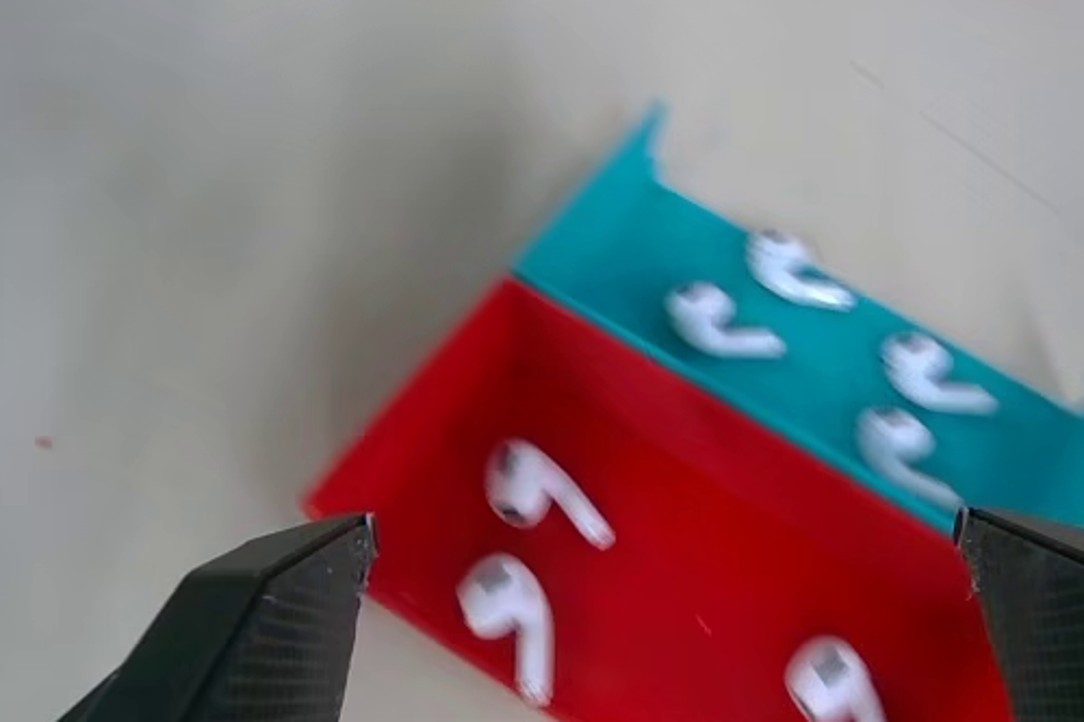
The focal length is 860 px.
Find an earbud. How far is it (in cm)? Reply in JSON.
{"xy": [527, 480], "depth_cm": 21.7}
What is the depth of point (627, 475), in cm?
23.8
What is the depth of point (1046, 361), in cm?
28.4
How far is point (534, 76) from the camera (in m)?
0.314
